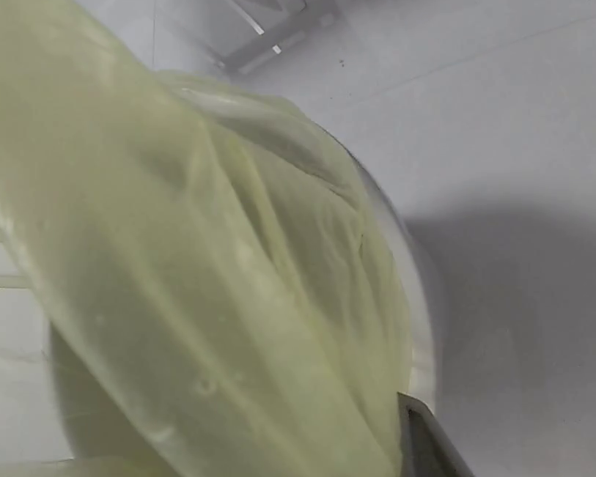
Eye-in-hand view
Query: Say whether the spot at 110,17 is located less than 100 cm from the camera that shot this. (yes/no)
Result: Yes.
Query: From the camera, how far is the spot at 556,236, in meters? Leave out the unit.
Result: 0.286
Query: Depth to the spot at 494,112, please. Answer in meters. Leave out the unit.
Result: 0.322
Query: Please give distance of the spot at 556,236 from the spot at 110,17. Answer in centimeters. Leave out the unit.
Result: 87.6
